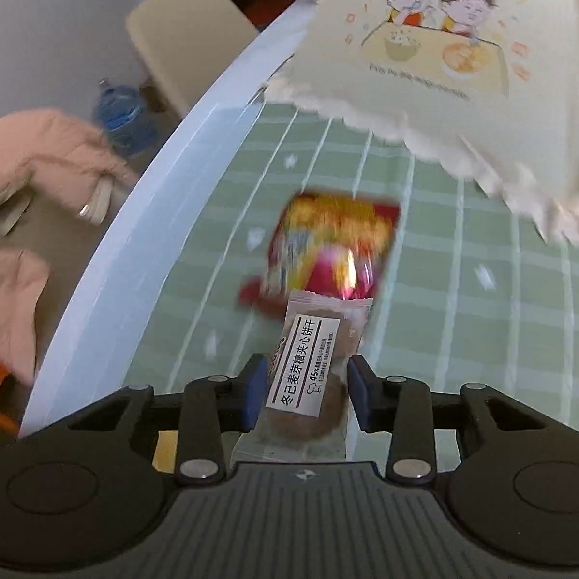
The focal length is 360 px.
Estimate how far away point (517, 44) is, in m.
0.230
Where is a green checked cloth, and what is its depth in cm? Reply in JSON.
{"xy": [477, 300], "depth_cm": 24.6}
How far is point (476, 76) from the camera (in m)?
0.270
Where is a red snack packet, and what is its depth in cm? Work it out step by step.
Pixel: (332, 241)
Edge pixels: (272, 237), (379, 276)
Size in pixels = √((379 - 272)² + (276 - 237)²) = 114 px
Real size ≈ 9.3 cm
Distance from the camera = focal length × real size / size in pixels = 360 × 9.3 / 114 = 29.4 cm
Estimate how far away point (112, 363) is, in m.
0.275
